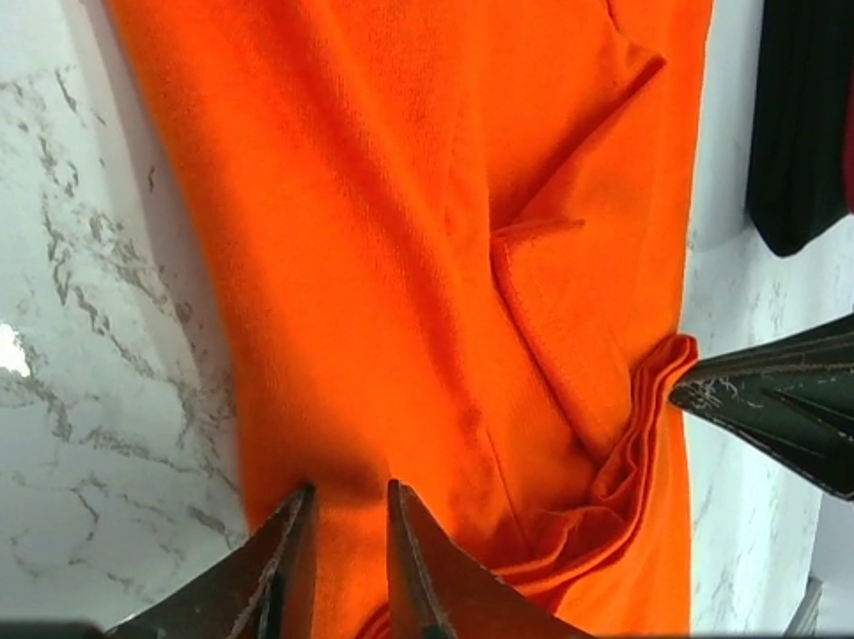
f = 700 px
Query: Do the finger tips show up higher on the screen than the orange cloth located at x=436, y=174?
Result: no
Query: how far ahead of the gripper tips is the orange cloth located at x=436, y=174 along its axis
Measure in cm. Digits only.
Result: 5.7
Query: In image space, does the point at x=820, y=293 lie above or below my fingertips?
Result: above
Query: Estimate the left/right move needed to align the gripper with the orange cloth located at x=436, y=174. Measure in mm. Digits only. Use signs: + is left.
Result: -20
